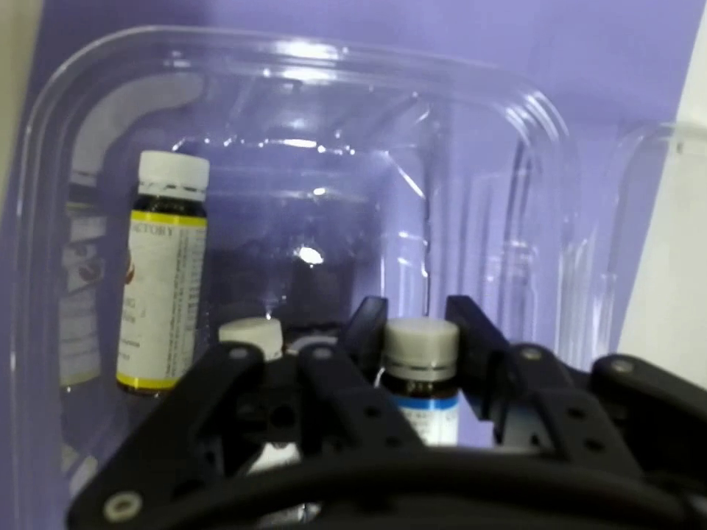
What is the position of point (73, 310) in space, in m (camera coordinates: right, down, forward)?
(-0.097, 0.016, 0.182)

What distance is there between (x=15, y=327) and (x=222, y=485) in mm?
130

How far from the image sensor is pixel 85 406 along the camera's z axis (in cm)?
18.5

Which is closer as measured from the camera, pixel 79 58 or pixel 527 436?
pixel 527 436

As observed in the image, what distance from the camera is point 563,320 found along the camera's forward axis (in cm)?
25.6

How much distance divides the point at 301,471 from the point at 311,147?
14.6 cm

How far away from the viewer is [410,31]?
21.9 cm

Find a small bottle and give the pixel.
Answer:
(423, 350)

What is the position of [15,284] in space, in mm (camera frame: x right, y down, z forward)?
(-114, 7, 175)

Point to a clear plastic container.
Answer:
(302,53)

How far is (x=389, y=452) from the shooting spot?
0.086 meters

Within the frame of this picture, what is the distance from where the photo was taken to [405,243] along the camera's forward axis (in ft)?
0.740

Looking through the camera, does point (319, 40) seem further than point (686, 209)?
No

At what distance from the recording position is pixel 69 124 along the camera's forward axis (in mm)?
177

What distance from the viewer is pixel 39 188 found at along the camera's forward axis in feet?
0.576

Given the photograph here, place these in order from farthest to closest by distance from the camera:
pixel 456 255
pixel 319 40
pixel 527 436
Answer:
pixel 456 255, pixel 319 40, pixel 527 436

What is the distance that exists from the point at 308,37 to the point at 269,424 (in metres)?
0.151

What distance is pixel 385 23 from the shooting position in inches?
8.46

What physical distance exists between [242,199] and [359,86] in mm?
65
